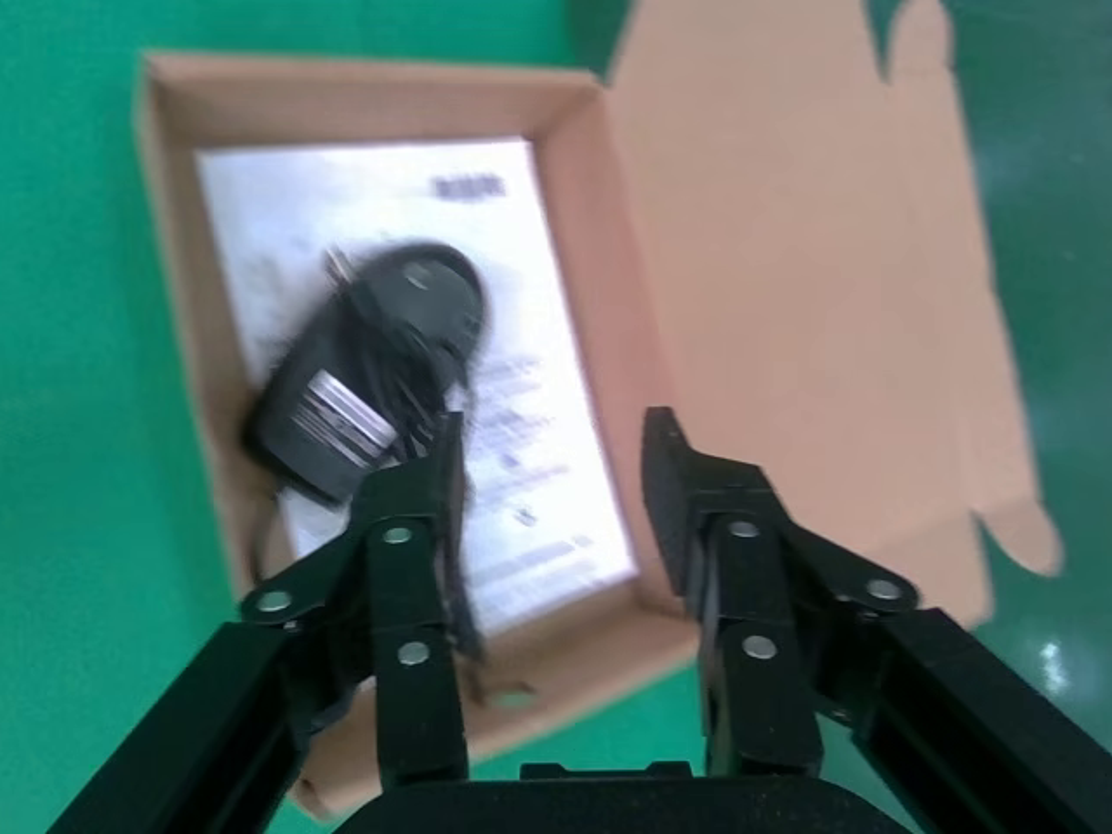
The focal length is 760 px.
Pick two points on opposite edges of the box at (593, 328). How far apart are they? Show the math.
Actual size ≈ 24.8 cm
Endpoints: (539, 71), (667, 671)
Size in the image = √((667 - 539)² + (671 - 71)²) = 614 px
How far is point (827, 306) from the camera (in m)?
0.371
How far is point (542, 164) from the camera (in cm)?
35.3
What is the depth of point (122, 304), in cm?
25.8
